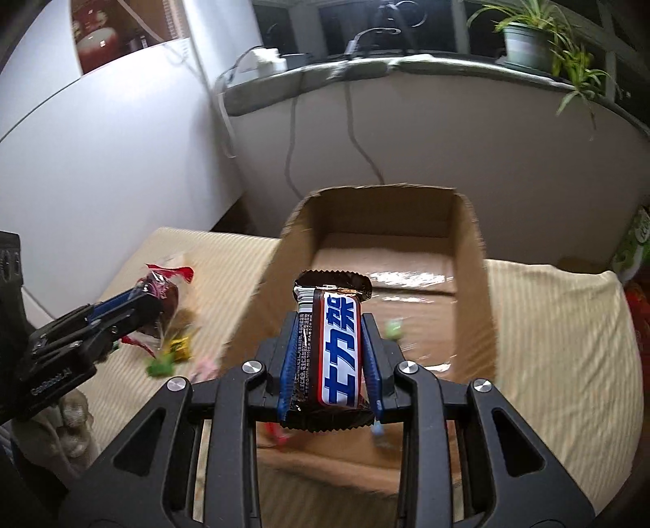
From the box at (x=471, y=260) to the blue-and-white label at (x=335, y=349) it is 6.1 inches.
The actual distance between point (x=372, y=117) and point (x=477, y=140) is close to 8.6 inches.
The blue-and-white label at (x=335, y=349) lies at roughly 3.7 inches from the camera.
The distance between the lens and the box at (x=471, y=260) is 7.4 inches.
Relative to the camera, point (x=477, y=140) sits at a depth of 15.4 inches.
